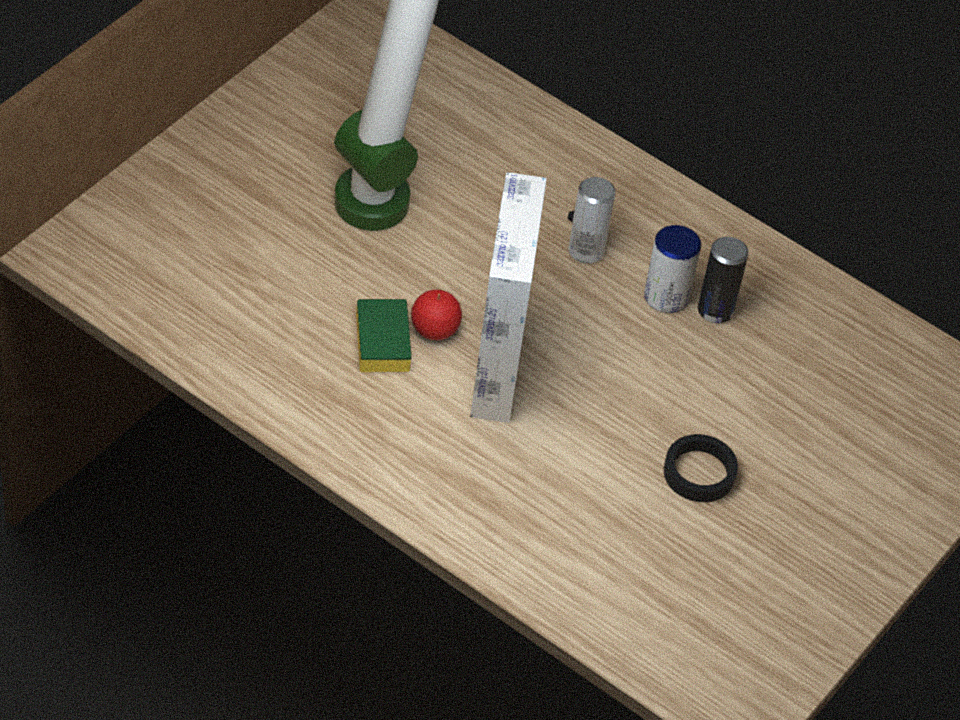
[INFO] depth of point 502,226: 11.3 ft
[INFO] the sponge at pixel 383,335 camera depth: 12.0 ft
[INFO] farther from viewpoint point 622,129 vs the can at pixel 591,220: point 622,129
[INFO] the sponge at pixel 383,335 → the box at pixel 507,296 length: 1.0 ft
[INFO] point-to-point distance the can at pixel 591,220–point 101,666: 3.4 ft
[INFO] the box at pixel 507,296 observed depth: 11.2 ft
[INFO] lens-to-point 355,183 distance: 12.5 ft
